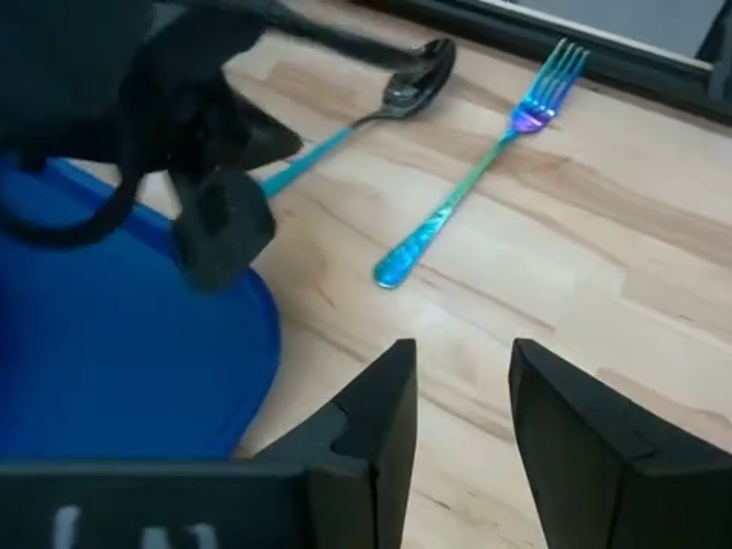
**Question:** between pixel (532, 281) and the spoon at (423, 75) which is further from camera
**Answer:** spoon at (423, 75)

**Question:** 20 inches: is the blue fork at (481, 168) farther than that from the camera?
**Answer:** No

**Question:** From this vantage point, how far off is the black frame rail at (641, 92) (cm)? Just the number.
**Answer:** 32.2

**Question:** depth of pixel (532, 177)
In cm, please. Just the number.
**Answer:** 32.1

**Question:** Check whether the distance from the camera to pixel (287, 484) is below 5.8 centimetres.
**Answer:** Yes

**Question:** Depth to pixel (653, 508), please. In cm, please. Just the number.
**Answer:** 4.9

